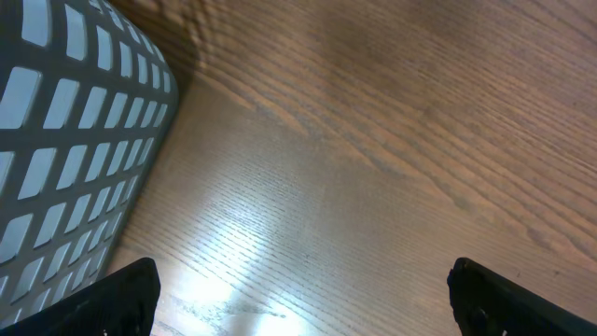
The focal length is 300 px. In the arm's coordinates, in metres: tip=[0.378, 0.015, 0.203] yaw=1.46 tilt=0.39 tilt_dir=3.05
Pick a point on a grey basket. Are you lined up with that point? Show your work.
Grey basket: pixel (90, 92)
Going straight down, the gripper lands at: (302, 187)
Gap right in the picture ≈ -0.108 m
Gap up in the picture ≈ 0.067 m
Picture right, in the arm's axes = (cos(yaw), sin(yaw)) = (cos(1.46), sin(1.46)) = (0.111, 0.994)
Picture up, in the arm's axes = (-sin(yaw), cos(yaw)) = (-0.994, 0.111)
Move = gap right × picture right + gap up × picture up = -0.108 × (0.111, 0.994) + 0.067 × (-0.994, 0.111) = (-0.079, -0.100) m
Goal = tip + move = (0.378, 0.015) + (-0.079, -0.100) = (0.299, -0.085) m
Length of the move = √((-0.079)² + (-0.100)²) = 0.127 m
Lined up (within 0.02 m)? 0.127 ≥ 0.02, so no
